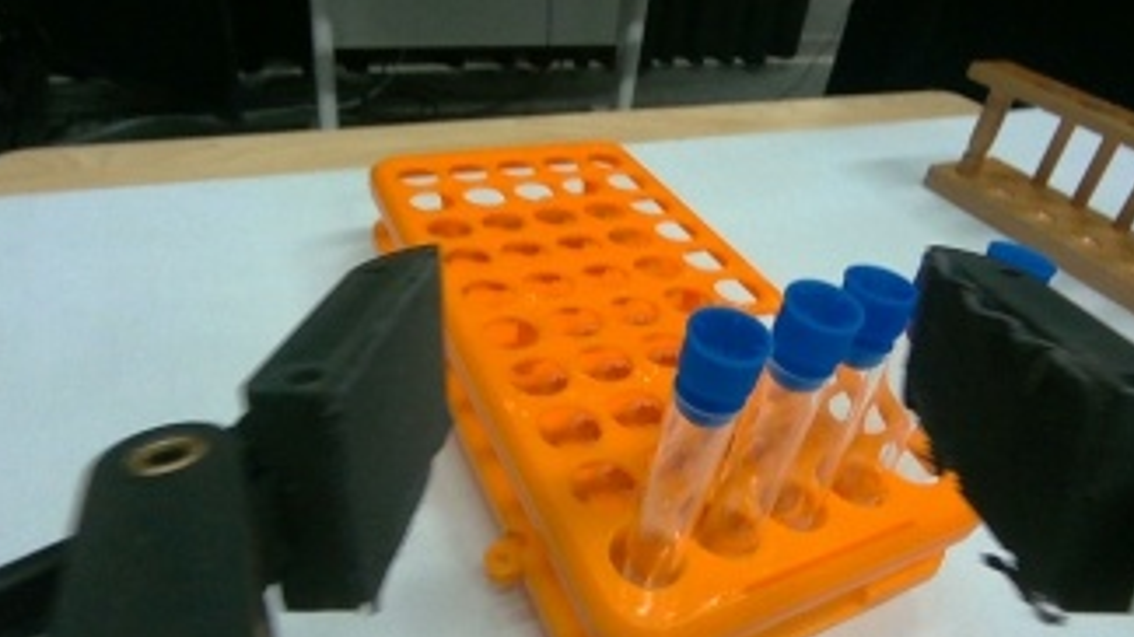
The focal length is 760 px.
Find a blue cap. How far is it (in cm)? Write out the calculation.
Location: (873, 285)
Edges: (880, 267), (880, 362)
Size in pixels = 362 − 267 = 95 px
True size ≈ 2.1 cm
Distance from the camera = focal length × true size / size in pixels = 760 × 2.1 / 95 = 16.8 cm
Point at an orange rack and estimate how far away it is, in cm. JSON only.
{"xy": [586, 260], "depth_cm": 29.0}
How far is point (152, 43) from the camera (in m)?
1.562
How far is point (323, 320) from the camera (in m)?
0.080
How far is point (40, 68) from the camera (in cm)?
166.8
